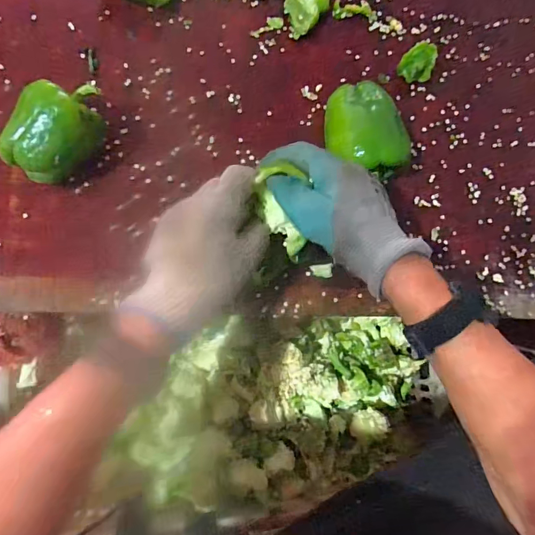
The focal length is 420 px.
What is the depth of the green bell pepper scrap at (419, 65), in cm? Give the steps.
Opposite edges: (421, 41), (420, 83)
Physical size ≈ 4.5 cm
Apparent size = √((421 - 420)² + (83 - 41)²) = 42 px
Depth = focal length × physical size / apparent size = 420 × 4.5 / 42 = 45.0 cm
